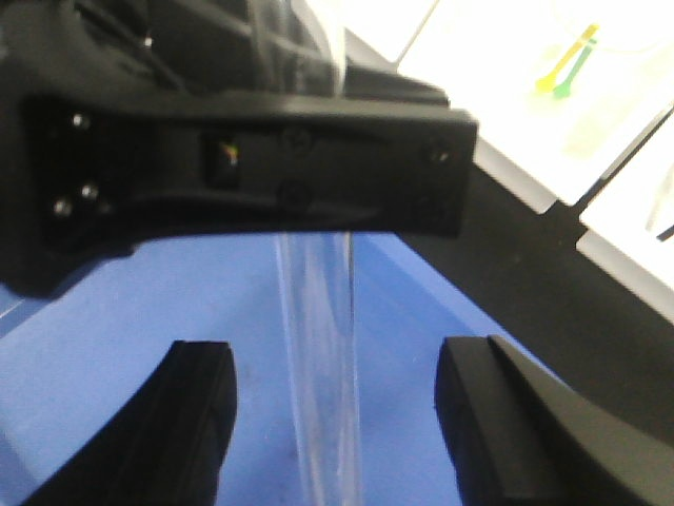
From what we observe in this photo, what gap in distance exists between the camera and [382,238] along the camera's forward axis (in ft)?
1.19

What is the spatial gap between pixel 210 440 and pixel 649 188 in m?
0.34

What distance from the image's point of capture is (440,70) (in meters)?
0.40

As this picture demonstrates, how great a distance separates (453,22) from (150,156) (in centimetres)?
33.0

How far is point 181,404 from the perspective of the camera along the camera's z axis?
0.288 feet

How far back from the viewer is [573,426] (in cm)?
7.7

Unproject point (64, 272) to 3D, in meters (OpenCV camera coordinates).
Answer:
(-0.051, 0.006, 0.098)

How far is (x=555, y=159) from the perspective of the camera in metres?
0.36

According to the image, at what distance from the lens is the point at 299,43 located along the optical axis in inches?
4.31

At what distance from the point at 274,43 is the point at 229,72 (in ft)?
0.04

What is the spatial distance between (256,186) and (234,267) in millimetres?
278

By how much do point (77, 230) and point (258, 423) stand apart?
0.25m

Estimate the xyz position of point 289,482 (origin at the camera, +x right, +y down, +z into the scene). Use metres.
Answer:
(-0.027, 0.141, 0.302)

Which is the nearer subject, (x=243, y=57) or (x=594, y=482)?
(x=594, y=482)

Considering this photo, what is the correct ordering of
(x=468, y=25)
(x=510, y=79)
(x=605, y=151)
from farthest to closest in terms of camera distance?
1. (x=510, y=79)
2. (x=468, y=25)
3. (x=605, y=151)

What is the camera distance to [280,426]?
31.6 cm

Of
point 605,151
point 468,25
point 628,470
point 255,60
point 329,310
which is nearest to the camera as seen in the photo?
point 628,470

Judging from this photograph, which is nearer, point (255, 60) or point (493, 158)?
point (255, 60)

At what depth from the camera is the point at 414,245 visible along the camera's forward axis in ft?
1.28

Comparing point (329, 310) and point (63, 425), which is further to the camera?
point (63, 425)

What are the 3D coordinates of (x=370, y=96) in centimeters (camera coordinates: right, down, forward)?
(0.8, -3.2, 11.7)

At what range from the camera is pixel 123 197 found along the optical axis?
9.3cm

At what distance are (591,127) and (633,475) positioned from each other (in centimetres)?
34.8
